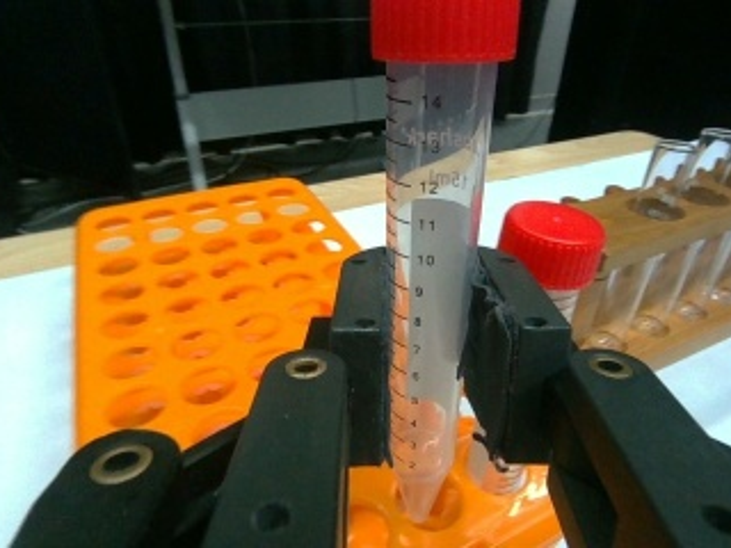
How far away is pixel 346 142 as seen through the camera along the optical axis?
2.27 m

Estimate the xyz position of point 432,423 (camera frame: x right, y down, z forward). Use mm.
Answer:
(13, 28, 91)

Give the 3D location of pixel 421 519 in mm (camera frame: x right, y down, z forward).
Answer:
(15, 64, 128)

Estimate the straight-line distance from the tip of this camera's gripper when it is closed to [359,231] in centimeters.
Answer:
24.1

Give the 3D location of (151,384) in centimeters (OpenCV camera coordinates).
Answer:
(-7.1, 3.7, 16.7)

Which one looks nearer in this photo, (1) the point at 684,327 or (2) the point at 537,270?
(2) the point at 537,270

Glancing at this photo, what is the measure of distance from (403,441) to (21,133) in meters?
1.97

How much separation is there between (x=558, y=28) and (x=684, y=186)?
2659mm

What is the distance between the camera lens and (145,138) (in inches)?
78.28

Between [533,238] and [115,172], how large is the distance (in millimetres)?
1647

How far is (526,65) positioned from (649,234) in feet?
8.50

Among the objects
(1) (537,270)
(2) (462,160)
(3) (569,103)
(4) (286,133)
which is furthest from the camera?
(4) (286,133)

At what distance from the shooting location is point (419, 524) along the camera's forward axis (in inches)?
5.01

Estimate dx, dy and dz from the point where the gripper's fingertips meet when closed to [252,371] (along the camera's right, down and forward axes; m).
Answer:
(-0.053, 0.026, 0.062)

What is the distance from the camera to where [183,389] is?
16.7cm

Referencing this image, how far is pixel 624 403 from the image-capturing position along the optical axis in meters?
0.06

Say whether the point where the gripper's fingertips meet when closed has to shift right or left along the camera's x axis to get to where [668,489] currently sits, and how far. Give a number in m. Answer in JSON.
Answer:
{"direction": "right", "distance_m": 0.018}

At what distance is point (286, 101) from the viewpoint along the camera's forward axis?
1.63m

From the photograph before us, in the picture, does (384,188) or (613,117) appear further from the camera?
(613,117)

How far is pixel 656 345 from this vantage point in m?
0.23

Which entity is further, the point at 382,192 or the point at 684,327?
the point at 382,192

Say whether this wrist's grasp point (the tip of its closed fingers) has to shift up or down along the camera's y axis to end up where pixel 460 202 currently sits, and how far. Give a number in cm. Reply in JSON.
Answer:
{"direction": "up", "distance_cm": 1.8}

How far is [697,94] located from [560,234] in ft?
3.94

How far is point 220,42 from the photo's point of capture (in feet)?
5.65

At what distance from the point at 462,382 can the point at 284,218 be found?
19.2cm

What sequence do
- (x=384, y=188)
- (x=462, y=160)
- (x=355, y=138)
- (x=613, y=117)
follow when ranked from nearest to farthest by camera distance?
(x=462, y=160), (x=384, y=188), (x=613, y=117), (x=355, y=138)

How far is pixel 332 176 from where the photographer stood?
1966 mm
